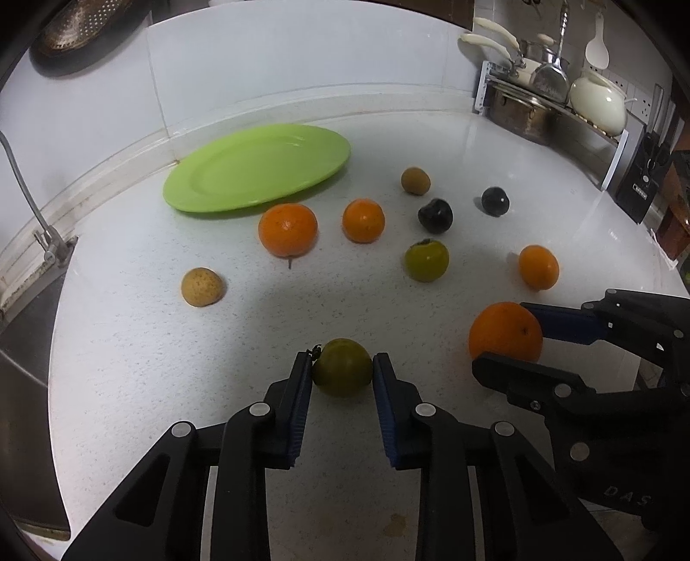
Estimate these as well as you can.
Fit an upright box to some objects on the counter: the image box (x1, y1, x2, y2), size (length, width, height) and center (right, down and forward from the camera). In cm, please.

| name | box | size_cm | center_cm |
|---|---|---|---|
| small brown potato | [181, 268, 225, 307] | [2.5, 1.9, 2.2] | [-8.9, 0.6, 15.1] |

